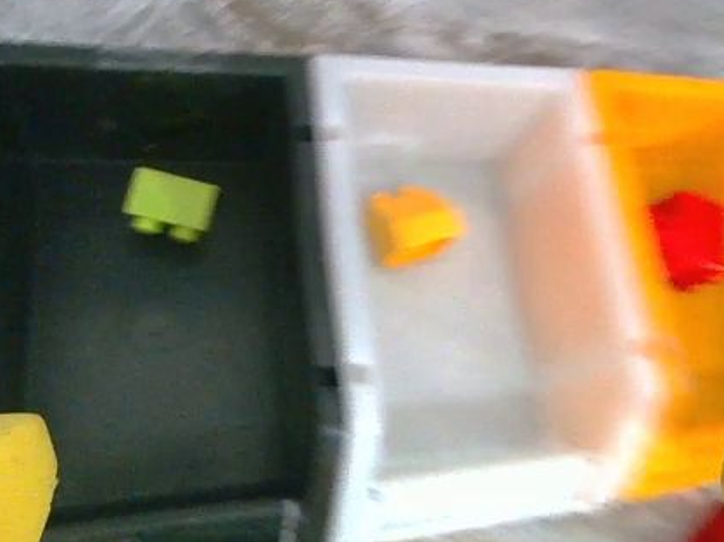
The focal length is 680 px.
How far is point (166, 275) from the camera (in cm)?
29.3
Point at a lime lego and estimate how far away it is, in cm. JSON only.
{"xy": [171, 202], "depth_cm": 27.7}
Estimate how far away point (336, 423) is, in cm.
21.6
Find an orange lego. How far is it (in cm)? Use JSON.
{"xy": [413, 223], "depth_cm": 30.0}
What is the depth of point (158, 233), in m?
0.298
